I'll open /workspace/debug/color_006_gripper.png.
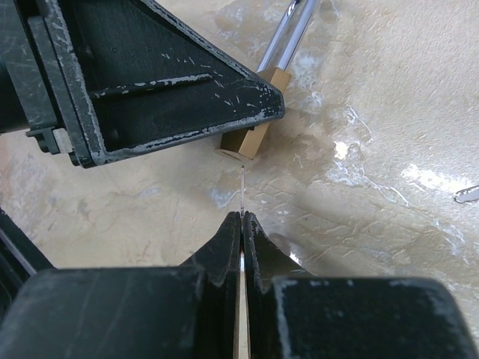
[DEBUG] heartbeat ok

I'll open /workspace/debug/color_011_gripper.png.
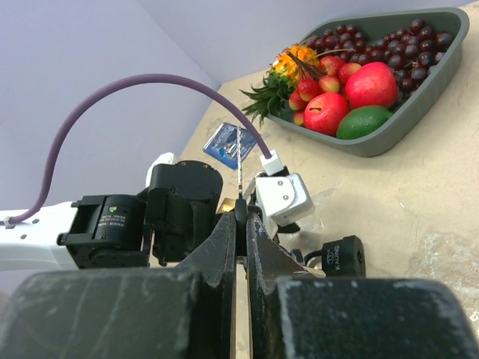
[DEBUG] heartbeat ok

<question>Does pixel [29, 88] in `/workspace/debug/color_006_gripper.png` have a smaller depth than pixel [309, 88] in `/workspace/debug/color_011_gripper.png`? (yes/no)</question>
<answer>Yes</answer>
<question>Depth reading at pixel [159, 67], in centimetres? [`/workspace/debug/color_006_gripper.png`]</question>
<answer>12 centimeters</answer>
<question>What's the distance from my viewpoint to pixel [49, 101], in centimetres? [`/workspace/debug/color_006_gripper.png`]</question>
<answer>11 centimeters</answer>
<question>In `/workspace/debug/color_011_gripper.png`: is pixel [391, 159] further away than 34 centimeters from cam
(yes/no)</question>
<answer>Yes</answer>
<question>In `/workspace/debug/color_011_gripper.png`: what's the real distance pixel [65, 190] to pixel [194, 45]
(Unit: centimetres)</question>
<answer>56 centimeters</answer>
